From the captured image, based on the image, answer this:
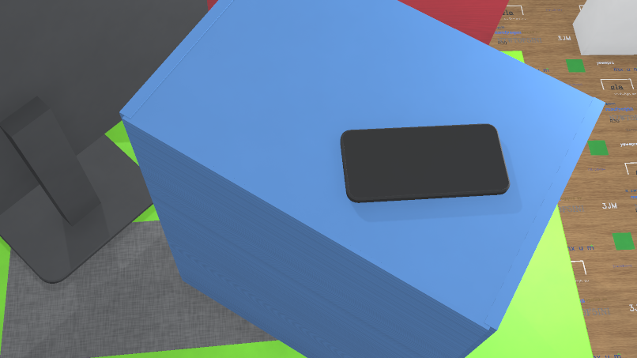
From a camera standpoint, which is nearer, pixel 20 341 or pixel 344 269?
pixel 344 269

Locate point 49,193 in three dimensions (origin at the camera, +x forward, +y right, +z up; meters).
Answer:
(0.927, -0.365, -0.019)

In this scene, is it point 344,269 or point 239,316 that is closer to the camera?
point 344,269

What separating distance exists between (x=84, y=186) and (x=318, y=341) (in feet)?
1.337

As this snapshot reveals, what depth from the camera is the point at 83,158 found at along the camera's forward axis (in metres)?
1.084

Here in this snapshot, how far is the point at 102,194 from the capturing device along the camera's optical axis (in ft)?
3.471

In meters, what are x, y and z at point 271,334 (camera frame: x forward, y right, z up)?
(0.981, -0.068, -0.224)

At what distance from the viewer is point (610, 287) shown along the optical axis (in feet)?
6.496

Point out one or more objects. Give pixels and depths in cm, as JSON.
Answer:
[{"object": "phone", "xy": [423, 163], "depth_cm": 59.5}, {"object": "monitor", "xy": [85, 87], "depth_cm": 88.1}]

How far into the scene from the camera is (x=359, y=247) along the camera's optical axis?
1.852 feet

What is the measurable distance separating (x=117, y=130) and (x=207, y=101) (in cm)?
55.3

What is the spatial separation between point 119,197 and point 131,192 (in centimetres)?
2.0

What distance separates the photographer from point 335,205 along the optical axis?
581 millimetres

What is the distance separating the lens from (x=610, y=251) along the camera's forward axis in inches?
79.94

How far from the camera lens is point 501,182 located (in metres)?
0.591

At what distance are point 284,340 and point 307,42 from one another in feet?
1.562

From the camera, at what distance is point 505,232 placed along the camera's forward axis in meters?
0.579

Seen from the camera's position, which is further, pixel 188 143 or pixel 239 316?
pixel 239 316
